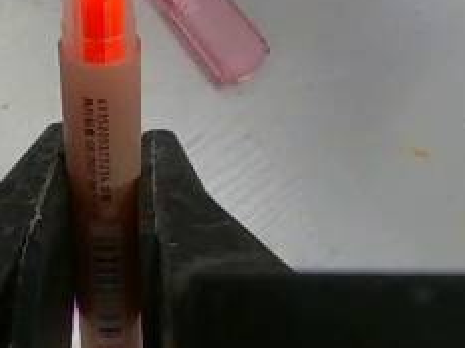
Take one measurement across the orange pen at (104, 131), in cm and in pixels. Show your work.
Actual size ≈ 1.0 cm
Edge pixels: (65, 131), (139, 131)
Size in pixels = 139 − 65 = 74 px
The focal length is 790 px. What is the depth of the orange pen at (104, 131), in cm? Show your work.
Distance = focal length × actual size / size in pixels = 790 × 1.0 / 74 = 10.7 cm
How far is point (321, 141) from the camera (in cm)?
34.6
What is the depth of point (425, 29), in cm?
37.6
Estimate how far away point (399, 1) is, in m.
0.374
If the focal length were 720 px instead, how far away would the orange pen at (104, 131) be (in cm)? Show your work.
Distance = focal length × actual size / size in pixels = 720 × 1.0 / 74 = 9.7 cm
